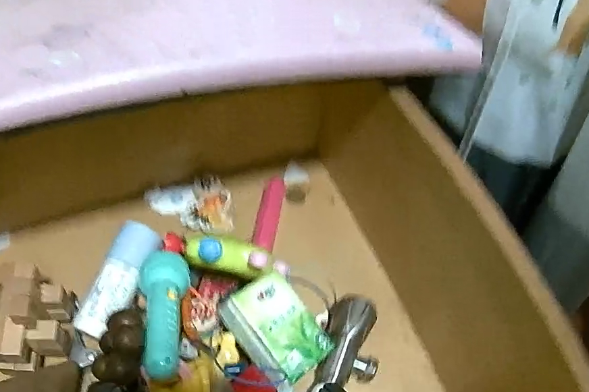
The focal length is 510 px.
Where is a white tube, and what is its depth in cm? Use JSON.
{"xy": [117, 283], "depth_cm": 35.8}
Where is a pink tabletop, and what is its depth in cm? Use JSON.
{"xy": [157, 25], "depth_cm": 29.6}
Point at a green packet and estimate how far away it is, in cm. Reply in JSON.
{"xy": [279, 326], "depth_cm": 34.2}
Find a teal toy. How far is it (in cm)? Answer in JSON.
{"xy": [164, 315], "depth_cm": 31.2}
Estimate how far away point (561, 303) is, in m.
0.41
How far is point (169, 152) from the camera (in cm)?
42.4
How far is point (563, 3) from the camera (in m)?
0.26
